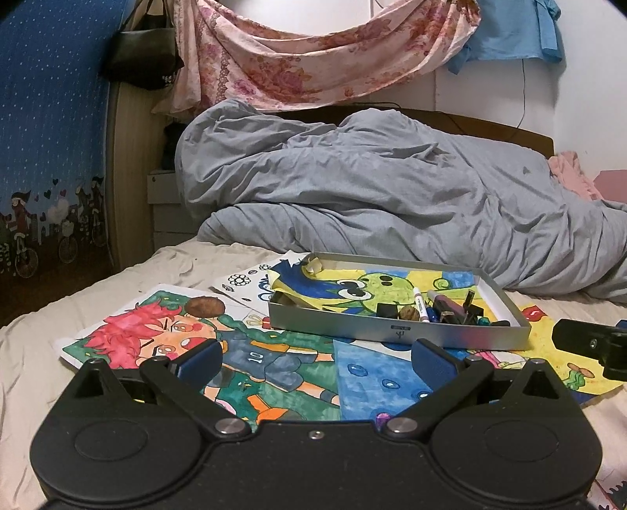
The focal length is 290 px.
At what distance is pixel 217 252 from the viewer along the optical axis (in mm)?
691

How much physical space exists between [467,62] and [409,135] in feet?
2.918

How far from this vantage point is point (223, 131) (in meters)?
0.819

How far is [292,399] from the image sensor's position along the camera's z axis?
0.259 metres

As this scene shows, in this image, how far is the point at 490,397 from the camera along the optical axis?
3.21 inches

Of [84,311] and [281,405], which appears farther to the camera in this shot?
[84,311]

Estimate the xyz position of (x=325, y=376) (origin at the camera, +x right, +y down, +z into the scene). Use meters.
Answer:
(0.009, 0.111, 0.295)

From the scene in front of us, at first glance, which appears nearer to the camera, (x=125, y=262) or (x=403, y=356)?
(x=403, y=356)

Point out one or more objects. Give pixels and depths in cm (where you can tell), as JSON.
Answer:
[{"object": "shallow silver tin tray", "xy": [396, 334], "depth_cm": 34.6}, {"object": "crumpled grey duvet", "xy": [392, 196], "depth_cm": 61.8}, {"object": "blue patterned curtain", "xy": [47, 137]}, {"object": "white marker", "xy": [419, 304]}]

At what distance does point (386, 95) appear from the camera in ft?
4.039

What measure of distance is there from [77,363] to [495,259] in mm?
699

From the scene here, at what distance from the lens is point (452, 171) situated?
653 millimetres

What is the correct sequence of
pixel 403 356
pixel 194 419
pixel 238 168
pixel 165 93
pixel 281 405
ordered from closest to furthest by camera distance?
pixel 194 419
pixel 281 405
pixel 403 356
pixel 238 168
pixel 165 93

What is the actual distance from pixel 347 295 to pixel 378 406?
0.819ft

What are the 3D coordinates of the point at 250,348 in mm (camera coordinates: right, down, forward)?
(-79, 93, 333)

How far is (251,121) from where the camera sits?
0.831 meters

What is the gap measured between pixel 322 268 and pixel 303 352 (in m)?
0.286

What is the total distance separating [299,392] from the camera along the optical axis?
10.57 inches
